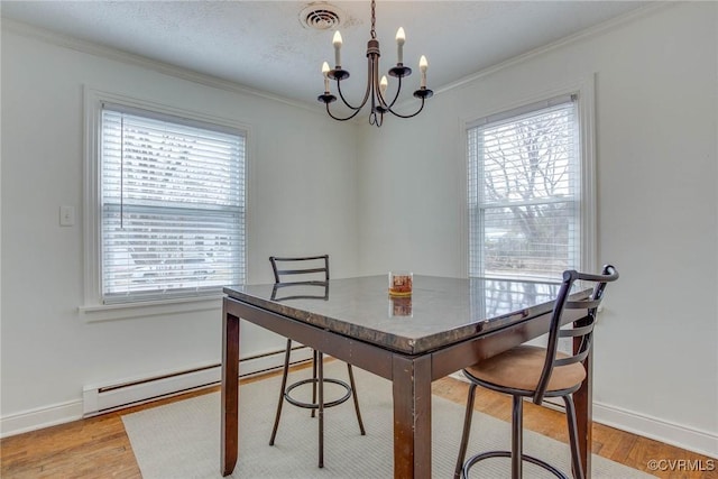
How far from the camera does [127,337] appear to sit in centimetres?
244

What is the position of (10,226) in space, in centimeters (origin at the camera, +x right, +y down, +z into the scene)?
(-196, -8, 206)

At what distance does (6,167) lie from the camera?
6.71ft

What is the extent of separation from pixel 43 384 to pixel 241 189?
5.78ft

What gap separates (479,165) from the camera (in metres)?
2.75

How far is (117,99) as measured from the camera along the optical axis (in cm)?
240

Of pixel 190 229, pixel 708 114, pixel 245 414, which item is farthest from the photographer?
pixel 190 229

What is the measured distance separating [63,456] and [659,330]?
3.15 metres

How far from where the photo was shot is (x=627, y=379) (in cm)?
206

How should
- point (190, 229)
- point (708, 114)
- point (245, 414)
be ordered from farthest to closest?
point (190, 229), point (245, 414), point (708, 114)

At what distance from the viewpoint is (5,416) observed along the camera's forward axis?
2035mm

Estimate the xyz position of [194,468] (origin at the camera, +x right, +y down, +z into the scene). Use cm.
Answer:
(-78, 108, 173)

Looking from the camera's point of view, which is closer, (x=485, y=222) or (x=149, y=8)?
(x=149, y=8)

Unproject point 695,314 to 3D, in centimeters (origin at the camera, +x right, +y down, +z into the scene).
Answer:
(169, 38, 185)

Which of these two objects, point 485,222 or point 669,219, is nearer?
point 669,219

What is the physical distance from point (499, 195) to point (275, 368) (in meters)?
2.23

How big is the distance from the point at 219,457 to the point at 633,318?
7.62 ft

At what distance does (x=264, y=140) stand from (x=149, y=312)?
1.60 m

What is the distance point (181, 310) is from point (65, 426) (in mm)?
886

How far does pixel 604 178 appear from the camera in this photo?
213 centimetres

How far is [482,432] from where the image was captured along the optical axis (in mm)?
2045

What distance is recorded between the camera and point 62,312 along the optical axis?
2225 millimetres

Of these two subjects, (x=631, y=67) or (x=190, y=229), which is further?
(x=190, y=229)
